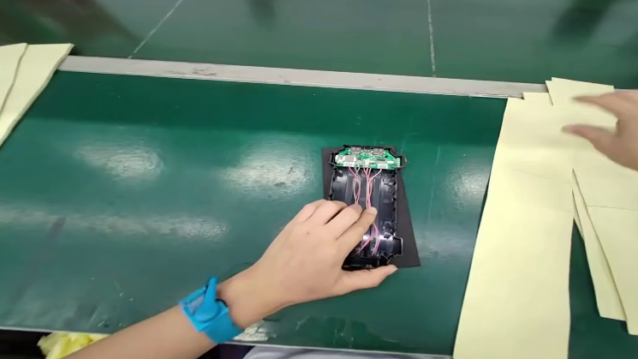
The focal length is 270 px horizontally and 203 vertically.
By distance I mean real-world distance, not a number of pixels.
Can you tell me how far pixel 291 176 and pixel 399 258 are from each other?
6.85 inches

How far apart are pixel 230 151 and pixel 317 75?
213mm

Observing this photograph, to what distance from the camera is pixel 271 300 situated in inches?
10.40

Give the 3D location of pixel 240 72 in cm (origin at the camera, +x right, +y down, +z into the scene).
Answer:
(-12.7, -23.0, 43.2)

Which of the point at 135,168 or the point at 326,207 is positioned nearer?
the point at 326,207

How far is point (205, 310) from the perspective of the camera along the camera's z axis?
0.250 meters

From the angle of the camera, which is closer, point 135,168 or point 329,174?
point 329,174

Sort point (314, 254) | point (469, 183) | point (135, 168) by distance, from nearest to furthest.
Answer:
1. point (314, 254)
2. point (469, 183)
3. point (135, 168)

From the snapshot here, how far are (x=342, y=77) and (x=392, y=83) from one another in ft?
0.275

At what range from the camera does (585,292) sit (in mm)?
271

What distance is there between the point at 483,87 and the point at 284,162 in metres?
0.346

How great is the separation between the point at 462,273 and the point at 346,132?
0.255m

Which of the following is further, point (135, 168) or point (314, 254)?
point (135, 168)

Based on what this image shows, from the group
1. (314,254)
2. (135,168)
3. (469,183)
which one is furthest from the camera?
(135,168)

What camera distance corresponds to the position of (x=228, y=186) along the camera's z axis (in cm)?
35.6

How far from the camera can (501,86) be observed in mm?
378

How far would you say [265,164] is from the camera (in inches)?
14.27

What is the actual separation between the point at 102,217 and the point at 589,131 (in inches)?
21.84

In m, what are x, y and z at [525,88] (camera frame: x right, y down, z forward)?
(0.332, -0.192, 0.371)

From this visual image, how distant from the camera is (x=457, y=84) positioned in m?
0.382

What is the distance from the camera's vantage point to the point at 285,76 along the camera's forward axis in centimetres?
42.1

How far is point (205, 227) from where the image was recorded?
0.342 meters

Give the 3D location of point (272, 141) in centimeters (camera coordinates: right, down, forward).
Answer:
(-6.1, -7.1, 37.5)
